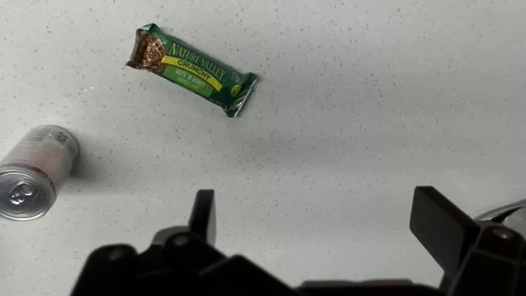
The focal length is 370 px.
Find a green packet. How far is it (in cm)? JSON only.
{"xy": [164, 56], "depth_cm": 36.3}
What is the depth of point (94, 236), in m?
0.470
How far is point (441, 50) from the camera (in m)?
0.437
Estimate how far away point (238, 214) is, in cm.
49.4
